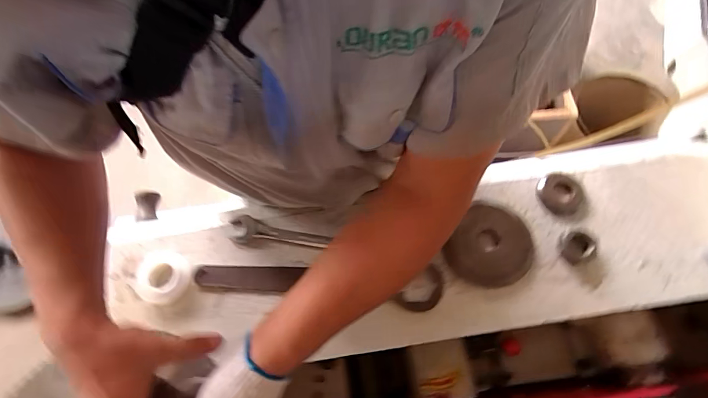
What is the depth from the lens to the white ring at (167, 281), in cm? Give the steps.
Opposite edges: (135, 278), (191, 278)
True size parallel to the image plane ≈ 7.8 cm
Apparent size = 191 − 135 = 56 px
Focal length ≈ 370 px
Distance = focal length × true size / apparent size = 370 × 7.8 / 56 = 51.5 cm
